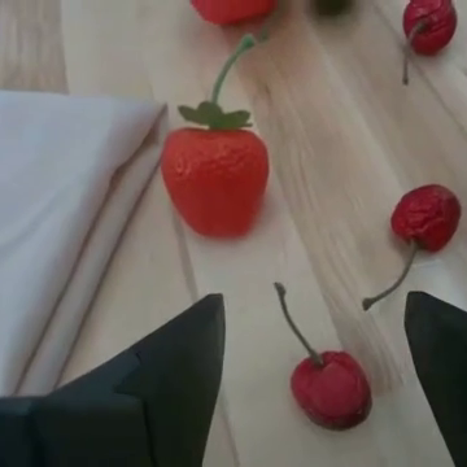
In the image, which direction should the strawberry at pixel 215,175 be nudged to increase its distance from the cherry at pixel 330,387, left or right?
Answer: Left.
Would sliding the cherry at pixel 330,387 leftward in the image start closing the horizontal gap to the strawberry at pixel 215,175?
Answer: Yes.
